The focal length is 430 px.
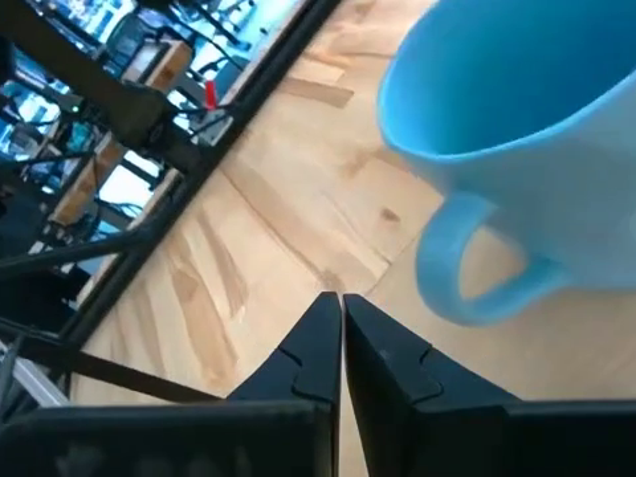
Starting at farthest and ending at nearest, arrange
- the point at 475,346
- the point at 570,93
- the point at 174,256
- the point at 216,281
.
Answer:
the point at 174,256 → the point at 216,281 → the point at 475,346 → the point at 570,93

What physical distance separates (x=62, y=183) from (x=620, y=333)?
6.320 ft

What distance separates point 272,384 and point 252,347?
1.050 feet

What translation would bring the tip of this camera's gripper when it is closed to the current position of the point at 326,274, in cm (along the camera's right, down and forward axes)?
(-0.2, 1.1, 24.0)

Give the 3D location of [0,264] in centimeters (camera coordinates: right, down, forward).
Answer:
(-43.5, 3.5, 58.0)

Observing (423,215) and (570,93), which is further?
(423,215)

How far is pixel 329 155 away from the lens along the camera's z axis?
435 millimetres

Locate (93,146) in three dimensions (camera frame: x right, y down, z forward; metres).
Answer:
(-0.866, -0.355, 1.642)

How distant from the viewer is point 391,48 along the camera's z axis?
453 mm

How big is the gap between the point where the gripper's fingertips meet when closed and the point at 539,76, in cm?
11.7

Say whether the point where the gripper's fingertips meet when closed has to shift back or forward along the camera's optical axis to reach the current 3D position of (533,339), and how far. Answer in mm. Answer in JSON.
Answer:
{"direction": "forward", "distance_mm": 63}

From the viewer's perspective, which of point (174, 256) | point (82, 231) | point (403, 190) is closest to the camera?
point (403, 190)

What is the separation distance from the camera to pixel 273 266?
0.41 metres

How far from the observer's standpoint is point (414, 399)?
6.2cm

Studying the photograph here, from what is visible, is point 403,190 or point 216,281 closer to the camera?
point 403,190

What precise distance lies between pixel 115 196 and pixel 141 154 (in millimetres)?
1177

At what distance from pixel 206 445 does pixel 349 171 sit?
1.223 feet

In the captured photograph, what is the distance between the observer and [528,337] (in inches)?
6.86

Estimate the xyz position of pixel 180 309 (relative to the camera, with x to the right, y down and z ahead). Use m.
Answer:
(-0.157, 0.081, 0.493)

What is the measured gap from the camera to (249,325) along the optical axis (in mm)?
387

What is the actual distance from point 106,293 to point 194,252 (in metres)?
0.21

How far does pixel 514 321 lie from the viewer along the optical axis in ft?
0.59

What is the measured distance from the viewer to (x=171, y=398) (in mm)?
217

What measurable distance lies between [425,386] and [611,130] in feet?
0.22

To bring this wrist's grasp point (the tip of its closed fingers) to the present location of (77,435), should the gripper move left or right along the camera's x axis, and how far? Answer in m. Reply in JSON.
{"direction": "left", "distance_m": 0.028}

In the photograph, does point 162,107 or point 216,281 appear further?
point 162,107

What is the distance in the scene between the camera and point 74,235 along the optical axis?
1.65 metres
